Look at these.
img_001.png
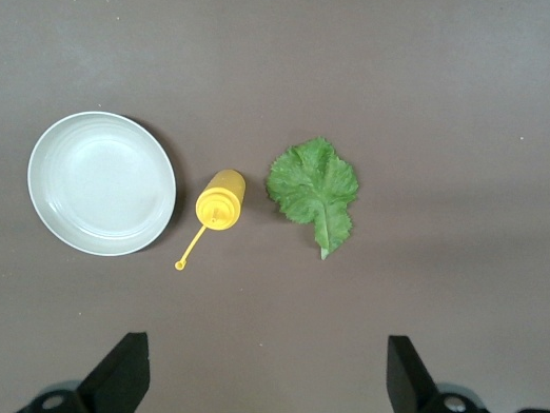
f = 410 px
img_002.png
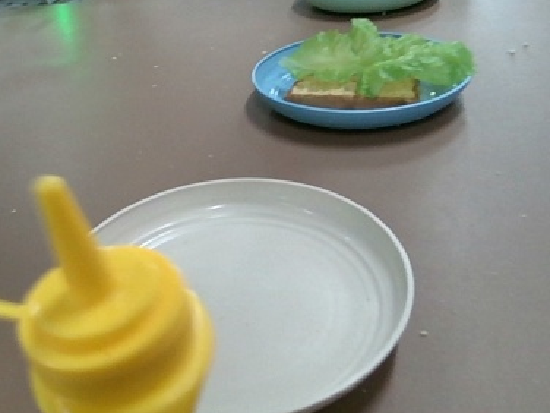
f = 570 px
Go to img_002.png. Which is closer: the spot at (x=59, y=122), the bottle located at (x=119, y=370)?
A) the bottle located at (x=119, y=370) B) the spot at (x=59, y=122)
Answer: A
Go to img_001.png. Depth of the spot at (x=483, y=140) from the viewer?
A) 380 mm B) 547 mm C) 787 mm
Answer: B
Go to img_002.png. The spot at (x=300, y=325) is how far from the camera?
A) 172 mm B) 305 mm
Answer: B
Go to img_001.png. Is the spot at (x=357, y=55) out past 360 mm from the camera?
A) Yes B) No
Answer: A
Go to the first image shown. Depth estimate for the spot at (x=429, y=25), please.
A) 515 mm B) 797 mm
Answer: A
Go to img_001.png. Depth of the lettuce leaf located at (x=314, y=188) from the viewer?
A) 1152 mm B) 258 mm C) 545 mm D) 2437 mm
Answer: C
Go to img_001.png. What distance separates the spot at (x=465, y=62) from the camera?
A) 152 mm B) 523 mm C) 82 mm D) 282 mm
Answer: B
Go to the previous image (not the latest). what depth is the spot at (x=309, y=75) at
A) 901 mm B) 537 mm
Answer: B
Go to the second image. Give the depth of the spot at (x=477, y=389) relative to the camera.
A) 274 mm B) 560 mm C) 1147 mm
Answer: A
